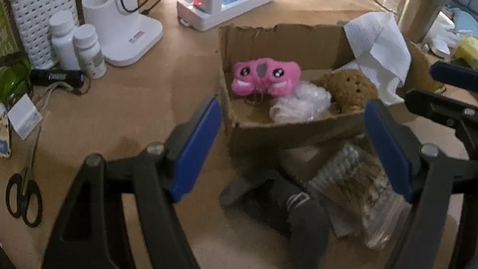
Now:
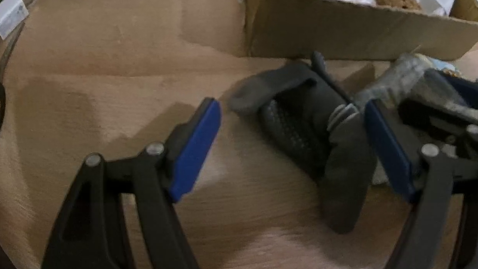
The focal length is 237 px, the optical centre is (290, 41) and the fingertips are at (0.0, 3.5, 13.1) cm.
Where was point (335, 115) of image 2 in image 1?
[290, 201]
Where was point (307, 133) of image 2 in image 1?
[276, 212]
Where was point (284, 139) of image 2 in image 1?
[260, 216]
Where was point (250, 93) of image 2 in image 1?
[231, 190]
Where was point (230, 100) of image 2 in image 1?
[219, 197]
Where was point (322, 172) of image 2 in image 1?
[289, 237]
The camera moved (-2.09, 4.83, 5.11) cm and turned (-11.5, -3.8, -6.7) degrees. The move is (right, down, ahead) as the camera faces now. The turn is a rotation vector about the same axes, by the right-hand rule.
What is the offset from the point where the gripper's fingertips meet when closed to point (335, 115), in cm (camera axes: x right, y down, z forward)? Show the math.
In image 1: (290, 201)
Lens distortion: too large to triangulate
Depth ~ 11.1 cm
Right of the camera ~ 2.2 cm
Down from the camera ~ 3.6 cm
Offset = (right, down, depth) - fingertips = (2.2, 3.6, 11.1) - (0.0, 3.5, 13.1) = (2.2, 0.1, -2.0) cm
Between the fingers? maybe
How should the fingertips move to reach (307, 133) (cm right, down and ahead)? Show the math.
In image 1: (276, 212)
Lens distortion: too large to triangulate
Depth ~ 12.0 cm
Right of the camera ~ 0.9 cm
Down from the camera ~ 4.9 cm
Offset = (right, down, depth) - fingertips = (0.9, 4.9, 12.0) - (0.0, 3.5, 13.1) = (0.9, 1.4, -1.1) cm
Between the fingers? maybe
